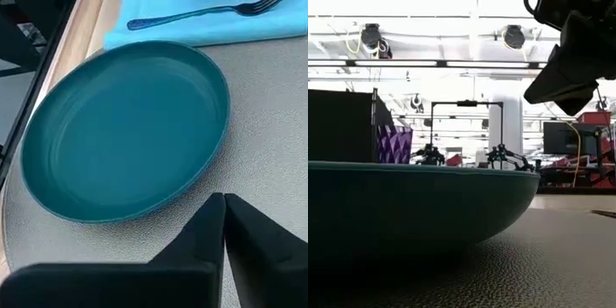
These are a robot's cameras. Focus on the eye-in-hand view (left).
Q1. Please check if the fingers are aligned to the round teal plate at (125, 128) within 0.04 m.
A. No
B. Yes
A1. A.

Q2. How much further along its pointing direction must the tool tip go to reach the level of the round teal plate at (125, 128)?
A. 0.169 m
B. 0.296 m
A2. A.

